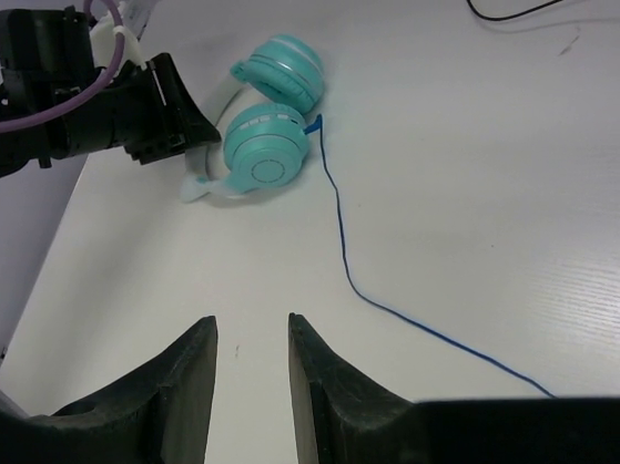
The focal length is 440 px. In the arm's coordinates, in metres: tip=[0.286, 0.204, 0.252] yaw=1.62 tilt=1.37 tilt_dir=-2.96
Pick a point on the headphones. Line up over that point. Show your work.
Headphones: pixel (266, 144)
Spot straight below the gripper: (432, 409)
Error right in the picture ≈ -0.090 m
Error up in the picture ≈ 0.238 m
Picture right, in the arm's axes = (cos(yaw), sin(yaw)) = (cos(1.62), sin(1.62)) = (-0.049, 0.999)
Picture up, in the arm's axes = (-sin(yaw), cos(yaw)) = (-0.999, -0.049)
Move = error right · picture right + error up · picture up = -0.090 · (-0.049, 0.999) + 0.238 · (-0.999, -0.049) = (-0.233, -0.102) m
New position = tip + move = (0.286, 0.204) + (-0.233, -0.102) = (0.053, 0.102) m
Distance to move = √((-0.233)² + (-0.102)²) = 0.254 m
Already lined up (within 0.02 m)? 0.254 ≥ 0.02, so no
